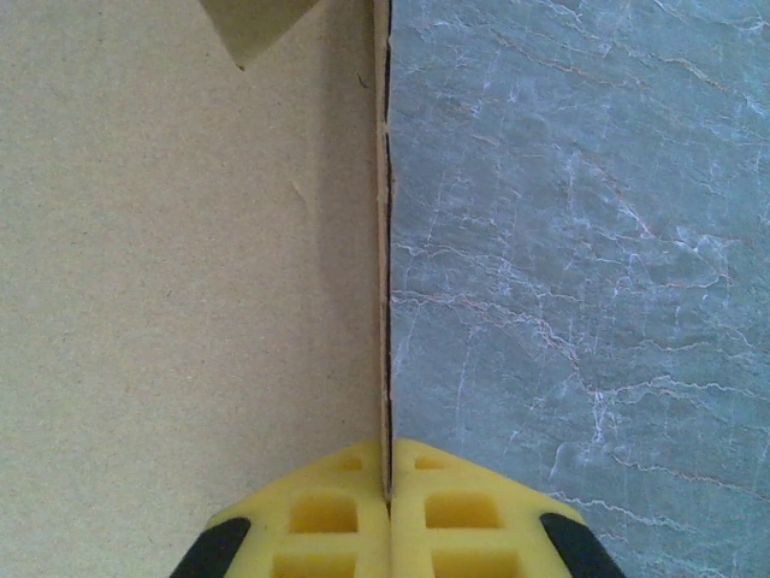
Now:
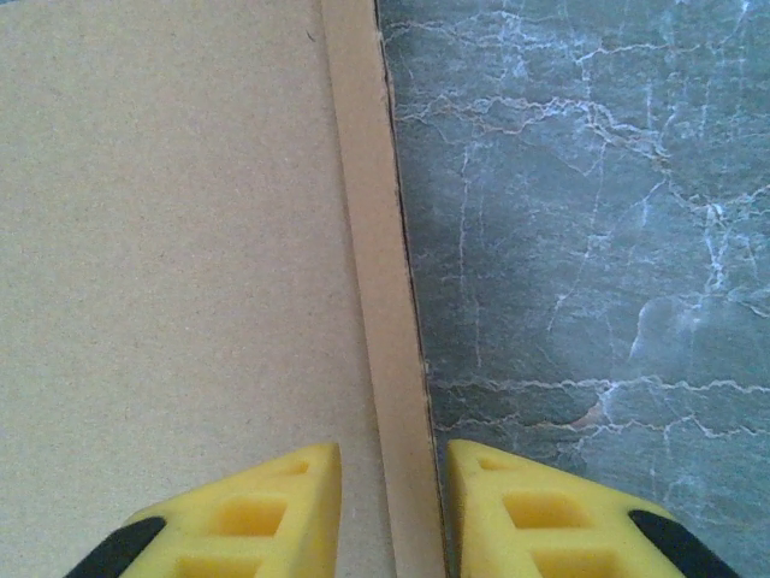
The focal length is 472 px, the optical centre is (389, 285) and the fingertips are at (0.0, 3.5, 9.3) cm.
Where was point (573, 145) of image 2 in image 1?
[530, 341]
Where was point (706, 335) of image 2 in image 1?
[590, 470]
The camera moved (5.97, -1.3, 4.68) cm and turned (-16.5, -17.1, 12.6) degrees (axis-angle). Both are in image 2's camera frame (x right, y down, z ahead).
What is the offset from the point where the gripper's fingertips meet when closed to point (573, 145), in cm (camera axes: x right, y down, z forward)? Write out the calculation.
In image 1: (530, 341)
Lens distortion: small
Corrected for the turn = (530, 341) rotated by (16.5, 17.1, -12.6) degrees = (703, 146)
Parallax in x = 703 - 573 = 130 px
Pixels from centre = 703 - 389 = 314 px
Depth = (focal length * move right - pixels from centre * move ahead) / parallax = (472 * 5.97 - 314 * 4.68) / 130 = (2817.84 - 1469.52) / 130 = 1348.32 / 130 = 10.4 cm
Right of the camera = (x - centre x) * depth / focal length = (573 - 389) * 10.4 / 472 = 4.1 cm
Down from the camera = (y - centre y) * depth / focal length = (145 - 285) * 10.4 / 472 = -3.1 cm
From the fingertips = (right, down, depth) - fingertips = (4.1, -3.1, 10.4) - (0.0, 3.5, 9.3) = (4.1, -6.6, 1.1) cm
Between the fingers? no
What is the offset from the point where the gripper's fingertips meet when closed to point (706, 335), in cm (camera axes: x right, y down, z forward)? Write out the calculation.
In image 1: (590, 470)
Lens distortion: small
Corrected for the turn = (590, 470) rotated by (16.5, 17.1, -12.6) degrees = (795, 277)
Parallax in x = 795 - 706 = 89 px
Pixels from centre = 795 - 389 = 406 px
Depth = (focal length * move right - pixels from centre * move ahead) / parallax = (472 * 5.97 - 406 * 4.68) / 89 = (2817.84 - 1900.08) / 89 = 917.76 / 89 = 10.3 cm
Right of the camera = (x - centre x) * depth / focal length = (706 - 389) * 10.3 / 472 = 6.9 cm
Down from the camera = (y - centre y) * depth / focal length = (335 - 285) * 10.3 / 472 = 1.1 cm
From the fingertips = (right, down, depth) - fingertips = (6.9, 1.1, 10.3) - (0.0, 3.5, 9.3) = (6.9, -2.4, 1.0) cm
Between the fingers? no
